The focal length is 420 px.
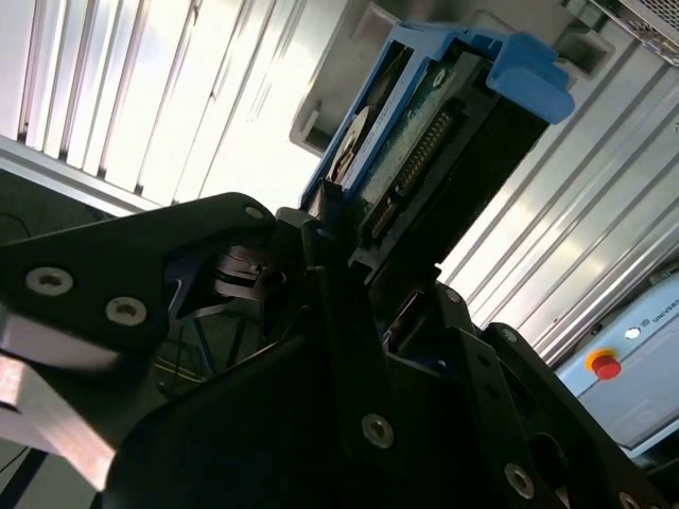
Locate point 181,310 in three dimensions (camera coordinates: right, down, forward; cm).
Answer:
(-3.6, 1.3, 9.8)

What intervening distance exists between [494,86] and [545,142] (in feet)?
1.229

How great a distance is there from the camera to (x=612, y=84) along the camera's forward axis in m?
0.391

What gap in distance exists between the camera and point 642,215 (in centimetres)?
45.8

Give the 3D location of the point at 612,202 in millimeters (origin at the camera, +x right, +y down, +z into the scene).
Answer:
(297, -55, 450)

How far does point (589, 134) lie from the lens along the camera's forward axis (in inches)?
16.30

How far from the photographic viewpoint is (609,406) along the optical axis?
56.1cm

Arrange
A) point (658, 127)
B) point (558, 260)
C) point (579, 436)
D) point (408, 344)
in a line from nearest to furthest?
point (579, 436)
point (408, 344)
point (658, 127)
point (558, 260)

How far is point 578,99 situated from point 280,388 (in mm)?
439

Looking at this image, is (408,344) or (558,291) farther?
(558,291)

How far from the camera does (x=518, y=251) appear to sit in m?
0.483

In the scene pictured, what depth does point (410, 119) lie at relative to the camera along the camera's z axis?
0.136 metres

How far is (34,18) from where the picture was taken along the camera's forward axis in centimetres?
36.7

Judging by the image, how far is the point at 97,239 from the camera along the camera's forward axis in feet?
0.256

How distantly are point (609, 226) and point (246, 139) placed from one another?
406 millimetres

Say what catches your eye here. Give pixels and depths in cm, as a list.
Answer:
- disk (424,148): 11.2 cm

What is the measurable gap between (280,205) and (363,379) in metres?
0.395

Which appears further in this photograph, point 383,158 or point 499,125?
point 383,158
